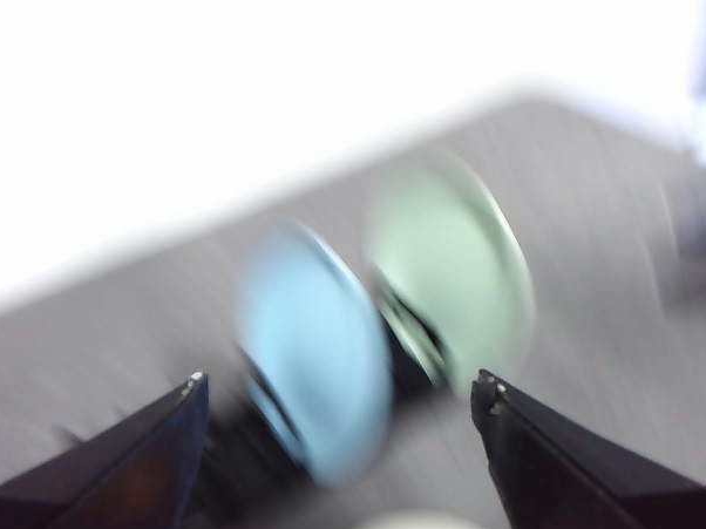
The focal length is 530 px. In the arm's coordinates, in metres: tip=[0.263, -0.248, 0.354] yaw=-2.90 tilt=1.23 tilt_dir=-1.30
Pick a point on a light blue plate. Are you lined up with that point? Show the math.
Light blue plate: at (316, 343)
Where the gripper would land if it went straight down: below the picture
Gap right in the picture: about -0.047 m
Gap up in the picture: about 0.247 m
Picture right, in the arm's axes = (cos(yaw), sin(yaw)) = (cos(-2.90), sin(-2.90)) = (-0.971, -0.239)
Picture up, in the arm's axes = (-sin(yaw), cos(yaw)) = (0.239, -0.971)
Move = gap right * picture right + gap up * picture up = -0.047 * (-0.971, -0.239) + 0.247 * (0.239, -0.971) = (0.105, -0.229) m
Goal = tip + move = (0.263, -0.248) + (0.105, -0.229) = (0.368, -0.477) m
Distance to move = sqrt(0.105^2 + (-0.229)^2) = 0.252 m
Lined up (within 0.02 m)? 0.252 >= 0.02, so no
